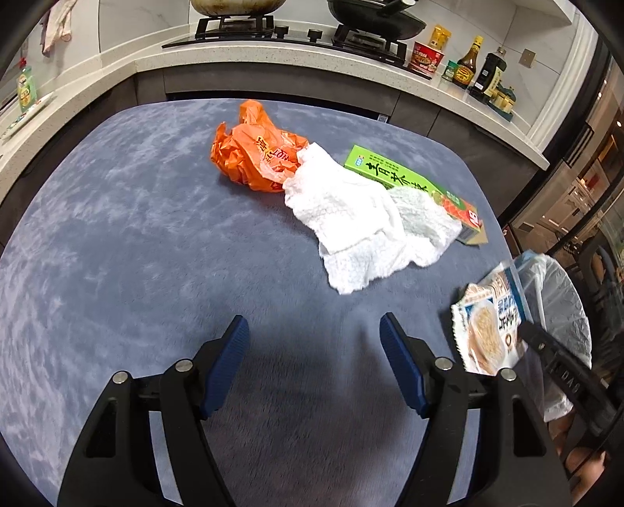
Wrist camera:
Question: Guess how far point (183, 80) is from the lens.
Answer: The depth is 41.7 centimetres.

Question: Guess how far point (246, 94) is from the lens.
Answer: The depth is 47.5 centimetres.

Question: Guess how far point (213, 285) is from the lens.
Answer: The depth is 15.2 centimetres.

Question: Guess how far point (458, 315) is from the lens.
Answer: The depth is 15.5 centimetres.

Question: Guess how far point (304, 434) is from the lens.
Answer: The depth is 11.0 centimetres.

Question: Guess how far point (193, 177) is from the lens.
Answer: The depth is 20.5 centimetres.

